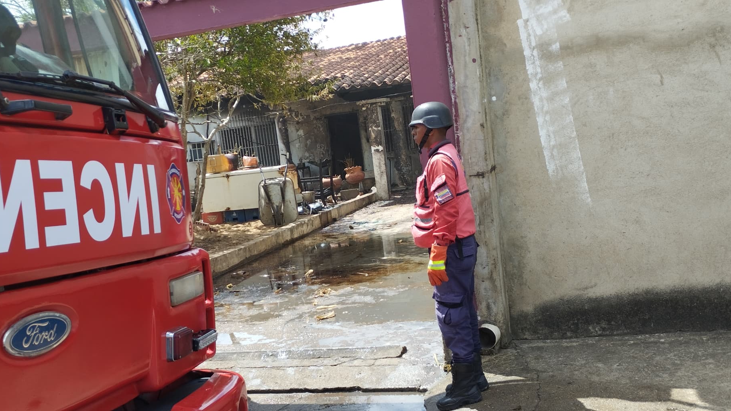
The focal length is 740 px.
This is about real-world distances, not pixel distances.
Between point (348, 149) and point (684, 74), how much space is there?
1707 centimetres

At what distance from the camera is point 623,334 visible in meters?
4.89

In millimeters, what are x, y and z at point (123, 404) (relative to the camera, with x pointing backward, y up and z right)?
(-2230, -616, -746)

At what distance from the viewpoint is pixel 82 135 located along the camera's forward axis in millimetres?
1959

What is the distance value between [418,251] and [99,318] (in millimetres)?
8290

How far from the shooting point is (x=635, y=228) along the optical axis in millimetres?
4808

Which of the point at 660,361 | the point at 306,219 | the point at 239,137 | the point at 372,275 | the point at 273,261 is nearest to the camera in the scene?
the point at 660,361

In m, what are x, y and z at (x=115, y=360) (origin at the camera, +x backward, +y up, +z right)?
(-2.02, -0.43, -0.70)

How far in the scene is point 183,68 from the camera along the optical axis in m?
10.8

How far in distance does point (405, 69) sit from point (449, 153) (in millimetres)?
16085

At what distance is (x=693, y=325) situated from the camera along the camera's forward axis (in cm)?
479

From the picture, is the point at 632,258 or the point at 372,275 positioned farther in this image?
the point at 372,275

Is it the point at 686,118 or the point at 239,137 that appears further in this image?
the point at 239,137

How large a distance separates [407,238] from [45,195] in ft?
32.6

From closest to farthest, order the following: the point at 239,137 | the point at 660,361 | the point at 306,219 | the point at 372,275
the point at 660,361, the point at 372,275, the point at 306,219, the point at 239,137

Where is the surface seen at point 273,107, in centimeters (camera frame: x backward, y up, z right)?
(-1932, 257, -242)

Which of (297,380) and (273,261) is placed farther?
(273,261)

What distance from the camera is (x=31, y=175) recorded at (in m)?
1.75

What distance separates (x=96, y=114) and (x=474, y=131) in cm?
308

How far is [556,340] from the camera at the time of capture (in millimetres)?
4976

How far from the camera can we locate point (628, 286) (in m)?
4.85

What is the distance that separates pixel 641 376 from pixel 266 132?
16.4 metres

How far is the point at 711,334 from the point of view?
15.4 ft
